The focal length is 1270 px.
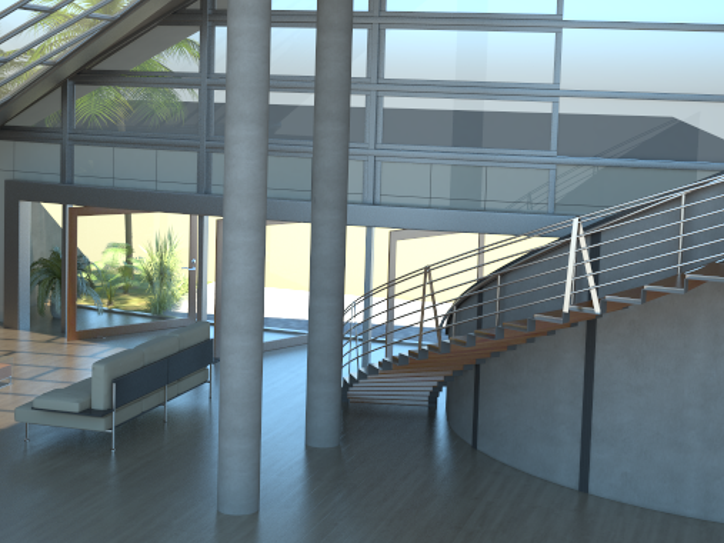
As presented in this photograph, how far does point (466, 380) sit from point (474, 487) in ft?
5.96

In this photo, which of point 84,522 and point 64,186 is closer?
point 84,522

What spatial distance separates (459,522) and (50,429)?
16.6ft

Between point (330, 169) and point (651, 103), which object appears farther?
point (651, 103)

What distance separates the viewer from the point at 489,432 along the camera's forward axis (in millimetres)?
13397

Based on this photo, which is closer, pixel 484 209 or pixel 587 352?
pixel 587 352

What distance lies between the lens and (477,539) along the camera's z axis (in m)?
10.9

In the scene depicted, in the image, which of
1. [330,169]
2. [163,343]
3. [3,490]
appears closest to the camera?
[3,490]

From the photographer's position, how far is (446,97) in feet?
55.0

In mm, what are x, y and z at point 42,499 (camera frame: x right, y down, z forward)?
(-2895, 2059, 11674)

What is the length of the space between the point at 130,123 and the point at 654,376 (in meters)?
9.67

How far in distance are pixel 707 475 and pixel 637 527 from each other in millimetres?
831

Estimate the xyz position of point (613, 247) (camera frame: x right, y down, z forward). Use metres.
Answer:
(2.36, -0.22, 11.80)

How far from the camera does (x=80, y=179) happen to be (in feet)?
62.4

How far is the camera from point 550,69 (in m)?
16.4

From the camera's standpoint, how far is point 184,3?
1782 centimetres

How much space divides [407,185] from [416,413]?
3.47 m

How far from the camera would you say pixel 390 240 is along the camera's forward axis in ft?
54.8

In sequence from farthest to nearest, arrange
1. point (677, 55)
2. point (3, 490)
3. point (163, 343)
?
point (677, 55)
point (163, 343)
point (3, 490)

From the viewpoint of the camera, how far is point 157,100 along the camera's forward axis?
60.0 feet

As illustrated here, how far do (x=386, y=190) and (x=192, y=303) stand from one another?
15.1 feet

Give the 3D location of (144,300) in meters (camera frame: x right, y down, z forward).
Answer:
(-3.33, 0.44, 19.64)

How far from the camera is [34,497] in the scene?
38.4 ft
